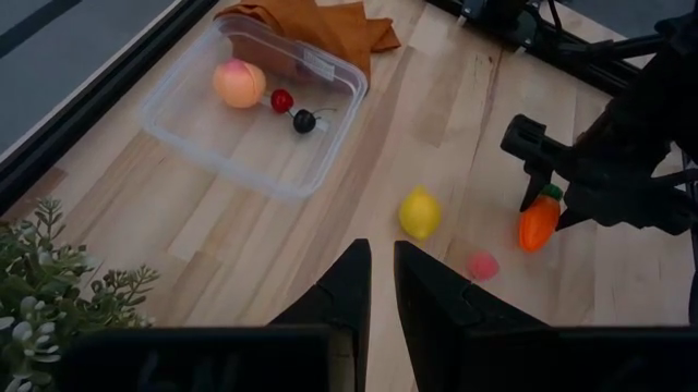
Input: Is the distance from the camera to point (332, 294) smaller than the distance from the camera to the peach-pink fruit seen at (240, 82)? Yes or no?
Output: Yes
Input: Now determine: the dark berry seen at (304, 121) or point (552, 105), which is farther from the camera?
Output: point (552, 105)
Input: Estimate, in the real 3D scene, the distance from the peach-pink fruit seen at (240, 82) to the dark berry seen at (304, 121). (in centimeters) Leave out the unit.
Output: 7.6
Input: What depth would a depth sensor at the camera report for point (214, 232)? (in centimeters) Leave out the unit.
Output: 33.2
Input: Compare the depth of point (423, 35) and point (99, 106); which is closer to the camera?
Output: point (99, 106)
